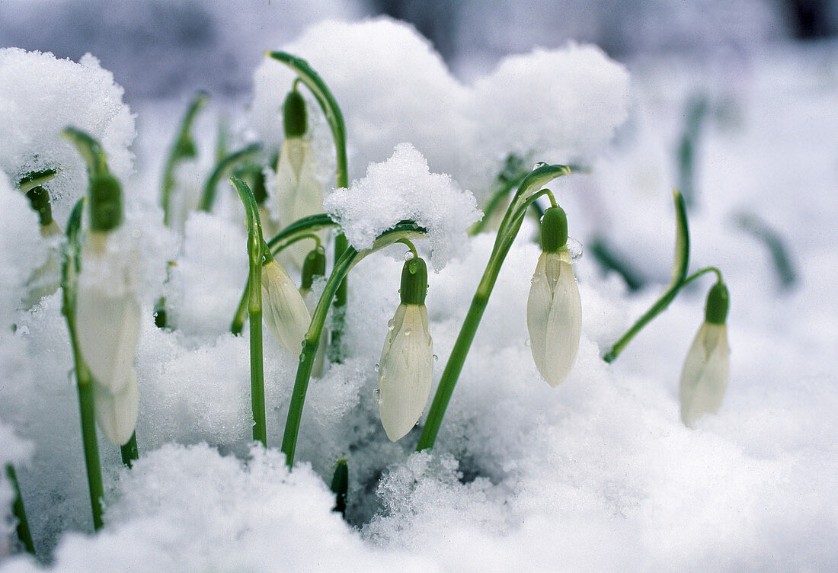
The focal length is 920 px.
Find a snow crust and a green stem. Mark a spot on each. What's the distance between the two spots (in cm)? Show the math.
Snow crust: at (404, 202), depth ≈ 15.0 cm
Green stem: at (81, 367), depth ≈ 13.1 cm
Difference across the image ≈ 5.2 cm
Depth difference = 15.0 - 13.1 = 1.9 cm
Straight-line distance = √(difference across the image² + depth difference²) = √(5.2² + 1.9²) = 5.5 cm
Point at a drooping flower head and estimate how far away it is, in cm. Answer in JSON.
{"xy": [407, 356], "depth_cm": 15.5}
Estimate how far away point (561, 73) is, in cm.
22.2
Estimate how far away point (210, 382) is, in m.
0.168
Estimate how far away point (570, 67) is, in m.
0.223
